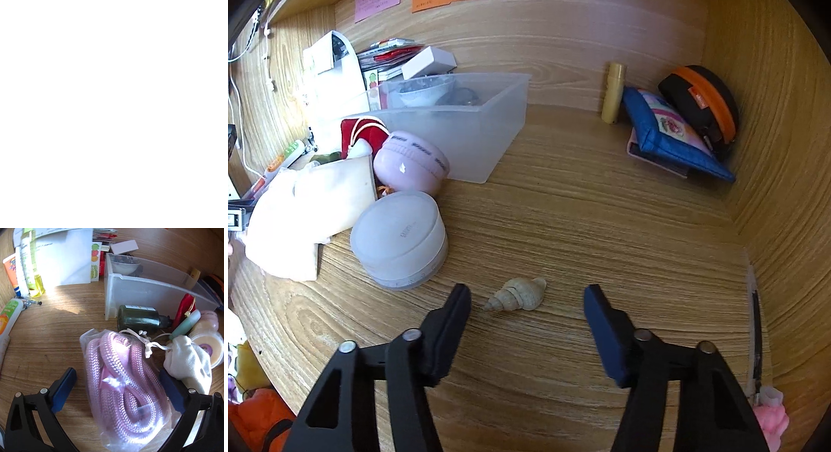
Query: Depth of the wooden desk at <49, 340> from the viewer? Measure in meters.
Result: approximately 0.140 m
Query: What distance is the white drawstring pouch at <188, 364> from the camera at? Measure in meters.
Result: approximately 0.073 m
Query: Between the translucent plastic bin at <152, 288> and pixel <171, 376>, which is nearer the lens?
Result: pixel <171, 376>
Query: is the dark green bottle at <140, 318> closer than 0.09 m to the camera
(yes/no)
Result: no
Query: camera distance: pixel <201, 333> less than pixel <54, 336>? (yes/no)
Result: yes
